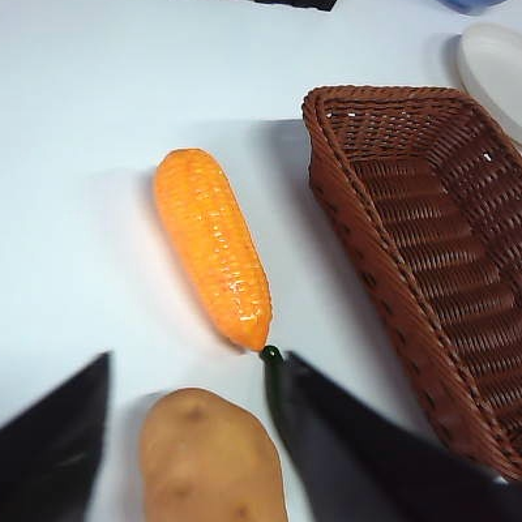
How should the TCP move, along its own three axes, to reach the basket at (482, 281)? You'd move 8.4 inches right, 4.1 inches down and 11.7 inches forward.
